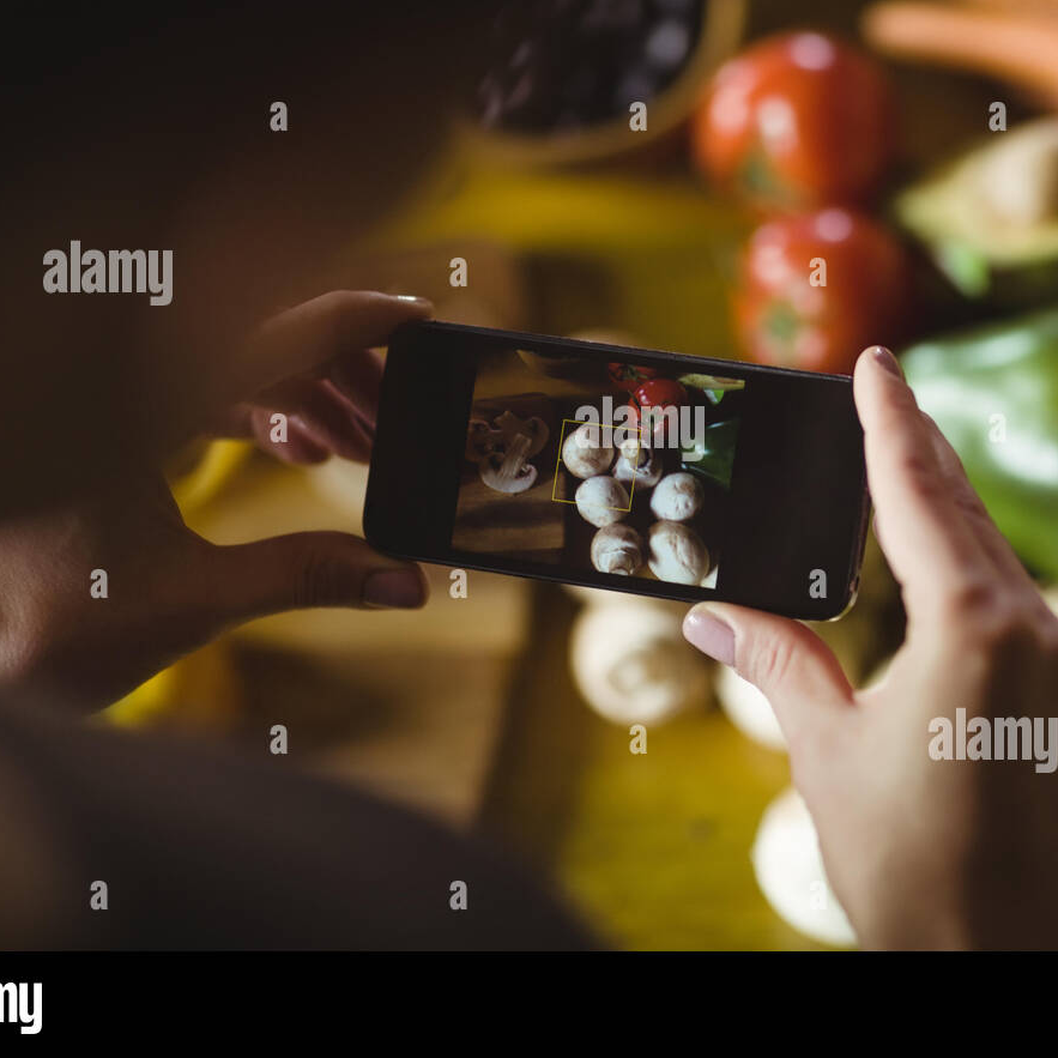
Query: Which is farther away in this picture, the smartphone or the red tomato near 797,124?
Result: The red tomato.
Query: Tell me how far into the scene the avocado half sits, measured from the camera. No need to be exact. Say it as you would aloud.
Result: Fifty-five centimetres.
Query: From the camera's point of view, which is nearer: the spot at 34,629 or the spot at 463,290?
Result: The spot at 34,629.
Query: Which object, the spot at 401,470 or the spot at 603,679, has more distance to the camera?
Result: The spot at 603,679.
